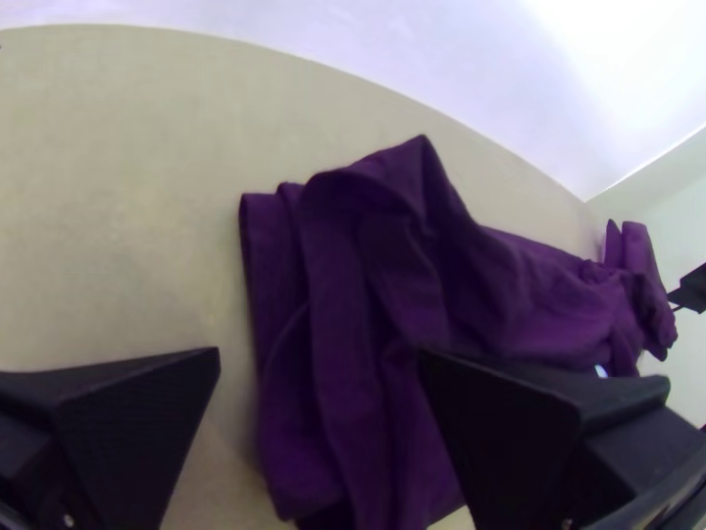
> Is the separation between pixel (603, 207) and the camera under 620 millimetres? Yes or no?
No
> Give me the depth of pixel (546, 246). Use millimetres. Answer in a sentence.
In this image, the depth of pixel (546, 246) is roughly 332 millimetres.
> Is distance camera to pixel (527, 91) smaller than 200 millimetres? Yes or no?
No
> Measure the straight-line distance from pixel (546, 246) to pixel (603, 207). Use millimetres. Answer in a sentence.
Measured point to point, pixel (546, 246) and pixel (603, 207) are 1113 millimetres apart.
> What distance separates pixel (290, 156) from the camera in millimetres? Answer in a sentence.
The range from the camera to pixel (290, 156) is 177 millimetres.
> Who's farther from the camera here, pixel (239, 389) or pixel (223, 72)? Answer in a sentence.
Measured from the camera, the farther of pixel (239, 389) and pixel (223, 72) is pixel (223, 72).
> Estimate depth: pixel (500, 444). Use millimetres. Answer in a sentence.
In this image, the depth of pixel (500, 444) is roughly 65 millimetres.
